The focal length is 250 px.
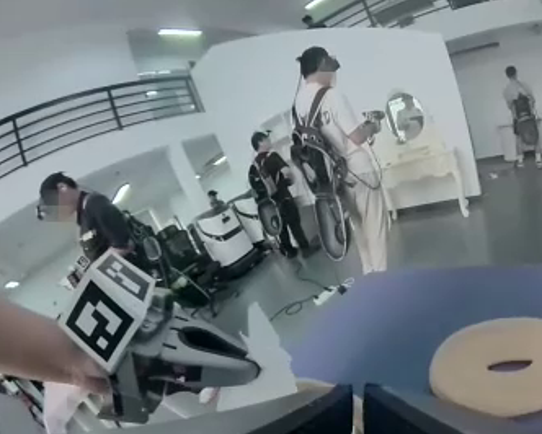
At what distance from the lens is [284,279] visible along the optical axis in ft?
9.491

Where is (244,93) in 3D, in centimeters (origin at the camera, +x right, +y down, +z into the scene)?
(-49.4, -192.4, 392.4)

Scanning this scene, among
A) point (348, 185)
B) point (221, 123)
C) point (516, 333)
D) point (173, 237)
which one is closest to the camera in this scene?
point (516, 333)

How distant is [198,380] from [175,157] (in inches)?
179.28

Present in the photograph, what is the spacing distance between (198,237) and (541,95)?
6539mm

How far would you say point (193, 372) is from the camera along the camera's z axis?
0.224 metres

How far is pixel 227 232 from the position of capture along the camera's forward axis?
3.794m

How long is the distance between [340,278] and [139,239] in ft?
5.597

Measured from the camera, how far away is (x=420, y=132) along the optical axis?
256.9cm

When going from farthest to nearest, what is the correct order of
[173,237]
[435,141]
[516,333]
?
[173,237]
[435,141]
[516,333]

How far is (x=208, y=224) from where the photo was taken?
3745 mm

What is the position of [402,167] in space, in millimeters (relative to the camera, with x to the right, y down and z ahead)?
(1426, -614, 2497)

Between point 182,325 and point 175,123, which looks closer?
point 182,325

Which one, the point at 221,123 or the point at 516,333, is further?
the point at 221,123

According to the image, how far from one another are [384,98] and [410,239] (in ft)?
5.817

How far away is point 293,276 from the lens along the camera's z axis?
2851 mm

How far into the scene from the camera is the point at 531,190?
1.930m

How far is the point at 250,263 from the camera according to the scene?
12.886 ft

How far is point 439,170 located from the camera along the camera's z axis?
2215 mm

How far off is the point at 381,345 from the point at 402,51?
3.233 metres

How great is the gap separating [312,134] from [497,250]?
5.605 feet

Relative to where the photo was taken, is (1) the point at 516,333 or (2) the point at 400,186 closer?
(1) the point at 516,333

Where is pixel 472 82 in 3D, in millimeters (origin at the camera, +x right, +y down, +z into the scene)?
(3538, -2838, 3456)
